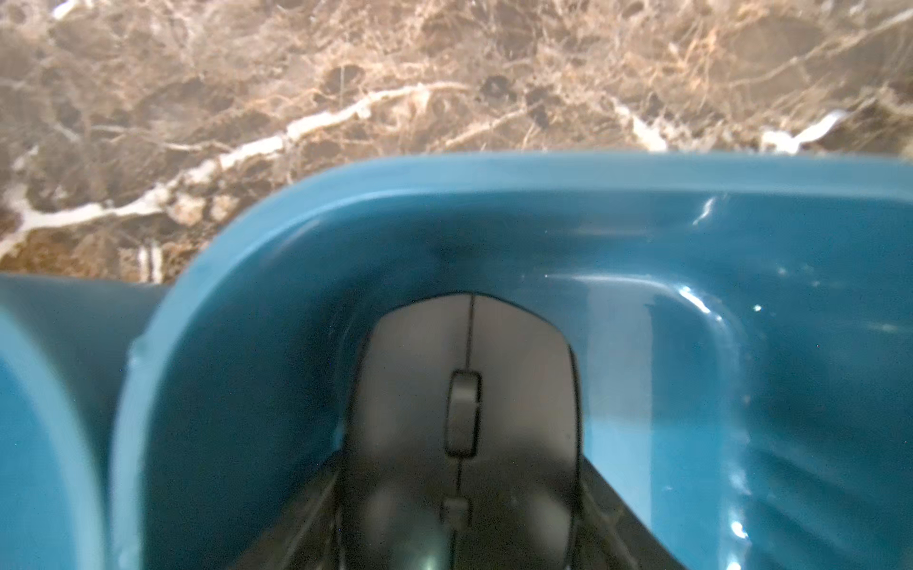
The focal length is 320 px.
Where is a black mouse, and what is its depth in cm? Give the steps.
Position in the image: (461, 458)
Edge pixels: (347, 432), (579, 432)
Size in pixels = 579 − 347 = 232 px
Real size ≈ 5.7 cm
Distance = focal length × real size / size in pixels = 320 × 5.7 / 232 = 7.9 cm
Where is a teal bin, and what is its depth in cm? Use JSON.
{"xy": [81, 365], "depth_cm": 5.7}
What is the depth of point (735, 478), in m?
0.107
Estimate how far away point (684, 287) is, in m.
0.102
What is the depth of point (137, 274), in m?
0.120
